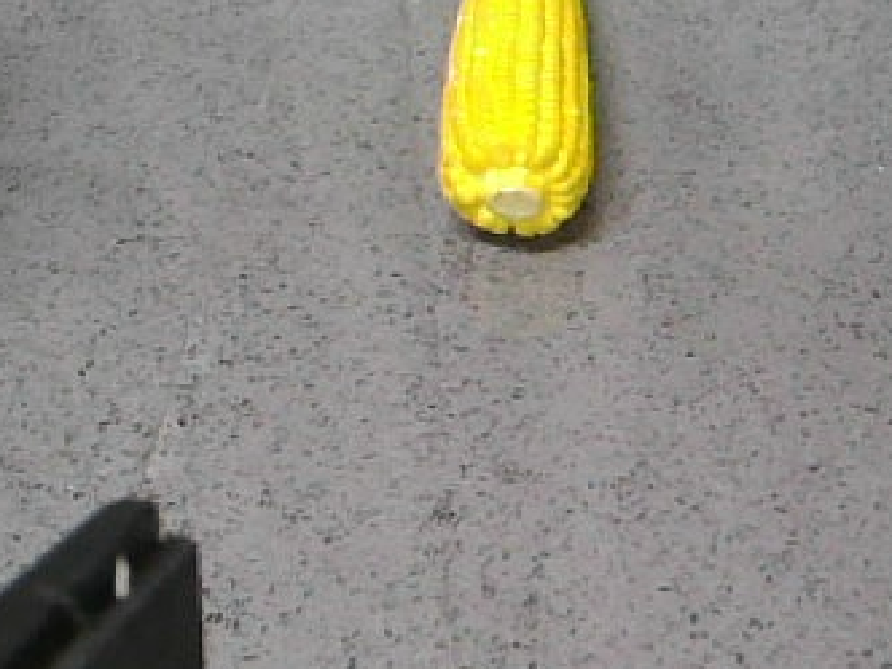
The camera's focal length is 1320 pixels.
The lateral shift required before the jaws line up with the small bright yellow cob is 0.011 meters left.
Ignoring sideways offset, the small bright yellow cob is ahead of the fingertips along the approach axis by 0.326 meters.
